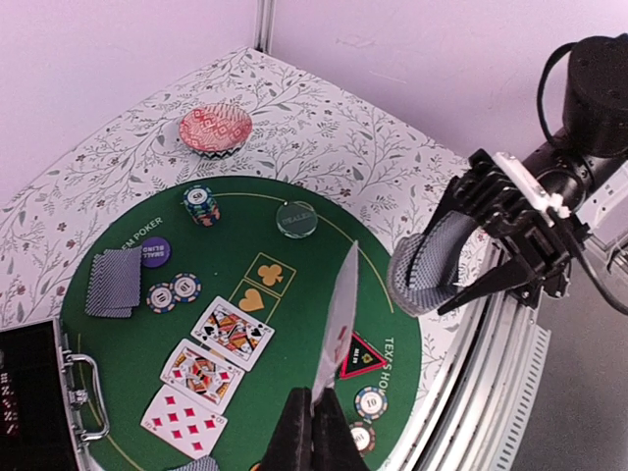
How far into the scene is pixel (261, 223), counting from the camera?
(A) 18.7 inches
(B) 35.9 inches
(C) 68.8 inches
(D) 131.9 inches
A
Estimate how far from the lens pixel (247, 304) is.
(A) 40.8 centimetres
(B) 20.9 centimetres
A
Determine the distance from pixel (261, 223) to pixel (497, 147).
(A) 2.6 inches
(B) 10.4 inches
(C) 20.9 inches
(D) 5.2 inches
C
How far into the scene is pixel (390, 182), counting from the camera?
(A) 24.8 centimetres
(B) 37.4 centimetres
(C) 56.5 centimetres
C
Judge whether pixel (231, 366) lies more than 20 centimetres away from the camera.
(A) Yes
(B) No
A
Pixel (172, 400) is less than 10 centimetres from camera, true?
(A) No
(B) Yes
A
